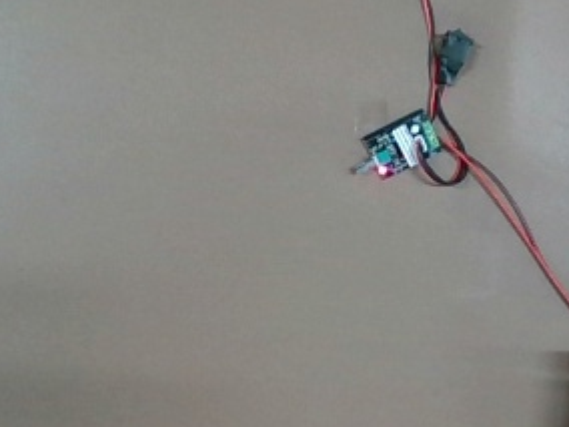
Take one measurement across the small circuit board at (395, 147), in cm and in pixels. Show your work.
Actual span ~ 5.7 cm
Edge pixels: (363, 163), (434, 129)
Apparent span = sqrt((434 - 363)**2 + (163 - 129)**2) = 79 px
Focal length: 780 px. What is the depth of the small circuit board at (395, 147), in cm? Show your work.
Distance from the camera = focal length * actual span / apparent span = 780 * 5.7 / 79 = 56.3 cm
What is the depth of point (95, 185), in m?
0.576
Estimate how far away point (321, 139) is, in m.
0.577
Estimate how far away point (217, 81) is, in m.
0.570
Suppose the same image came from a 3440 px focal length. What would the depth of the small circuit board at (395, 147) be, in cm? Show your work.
Distance from the camera = focal length * actual span / apparent span = 3440 * 5.7 / 79 = 248.2 cm
